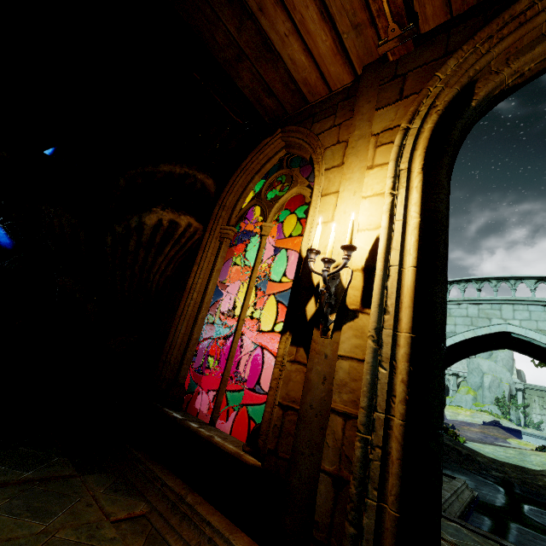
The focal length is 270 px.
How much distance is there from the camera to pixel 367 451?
171 centimetres

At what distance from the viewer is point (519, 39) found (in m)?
2.36

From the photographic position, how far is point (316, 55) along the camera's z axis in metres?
3.48

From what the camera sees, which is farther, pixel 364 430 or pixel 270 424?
pixel 270 424

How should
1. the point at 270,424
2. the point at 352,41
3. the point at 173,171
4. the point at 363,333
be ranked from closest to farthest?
the point at 363,333 < the point at 270,424 < the point at 352,41 < the point at 173,171

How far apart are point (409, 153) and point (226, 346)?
25957 millimetres

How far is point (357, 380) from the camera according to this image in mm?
1967

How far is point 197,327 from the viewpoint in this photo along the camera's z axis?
3.97 metres

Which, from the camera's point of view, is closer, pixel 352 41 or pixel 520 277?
pixel 352 41

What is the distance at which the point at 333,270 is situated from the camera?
223cm

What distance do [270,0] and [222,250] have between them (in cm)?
310

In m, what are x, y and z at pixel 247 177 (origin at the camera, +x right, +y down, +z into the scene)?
(-0.43, -1.63, 4.66)

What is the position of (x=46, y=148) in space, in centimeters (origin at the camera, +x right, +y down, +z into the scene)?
(-402, -220, 484)

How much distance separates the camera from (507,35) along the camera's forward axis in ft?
7.70

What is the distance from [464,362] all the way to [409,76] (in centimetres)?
5266

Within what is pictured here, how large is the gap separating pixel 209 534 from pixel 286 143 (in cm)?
477

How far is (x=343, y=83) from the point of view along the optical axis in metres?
3.72

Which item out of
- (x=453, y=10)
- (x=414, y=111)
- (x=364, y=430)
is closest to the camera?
(x=364, y=430)

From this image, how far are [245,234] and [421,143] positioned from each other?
4560 mm

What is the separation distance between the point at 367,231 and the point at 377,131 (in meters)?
1.20

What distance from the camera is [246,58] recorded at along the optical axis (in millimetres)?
3717

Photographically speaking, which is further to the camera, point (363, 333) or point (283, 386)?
point (283, 386)

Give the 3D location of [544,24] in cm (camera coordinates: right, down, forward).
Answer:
(228, -209, 229)
